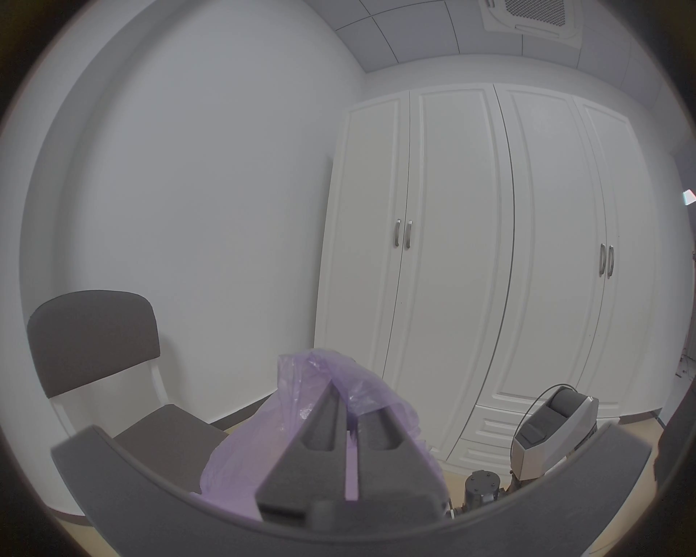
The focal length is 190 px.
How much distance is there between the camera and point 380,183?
75.6cm

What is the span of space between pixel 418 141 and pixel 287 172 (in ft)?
2.22

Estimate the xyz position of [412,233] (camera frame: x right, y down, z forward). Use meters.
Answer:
(0.243, -0.174, 0.693)

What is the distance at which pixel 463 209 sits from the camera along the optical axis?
23.19 inches

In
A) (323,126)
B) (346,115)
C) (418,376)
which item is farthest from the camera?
(323,126)

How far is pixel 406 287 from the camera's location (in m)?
0.71

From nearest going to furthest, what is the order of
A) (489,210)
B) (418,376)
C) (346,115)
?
(489,210) → (418,376) → (346,115)

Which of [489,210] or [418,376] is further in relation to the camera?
[418,376]

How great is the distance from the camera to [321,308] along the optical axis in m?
0.93

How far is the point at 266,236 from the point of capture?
0.88 m

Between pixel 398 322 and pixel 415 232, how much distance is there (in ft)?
1.17

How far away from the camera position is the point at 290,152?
0.91m

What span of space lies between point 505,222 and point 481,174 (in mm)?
195

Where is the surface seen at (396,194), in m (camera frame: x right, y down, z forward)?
(0.194, -0.343, 0.720)

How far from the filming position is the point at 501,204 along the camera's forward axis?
20.20 inches

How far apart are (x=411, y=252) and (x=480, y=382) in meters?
0.56

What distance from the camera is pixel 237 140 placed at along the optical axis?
2.100ft

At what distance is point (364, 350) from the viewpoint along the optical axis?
2.656ft

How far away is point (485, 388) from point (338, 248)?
84.4 centimetres

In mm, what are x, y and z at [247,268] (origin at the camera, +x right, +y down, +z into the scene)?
(-475, -49, 812)

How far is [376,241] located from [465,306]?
1.394 ft

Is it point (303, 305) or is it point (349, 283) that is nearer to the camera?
point (349, 283)

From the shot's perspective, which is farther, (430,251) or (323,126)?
(323,126)
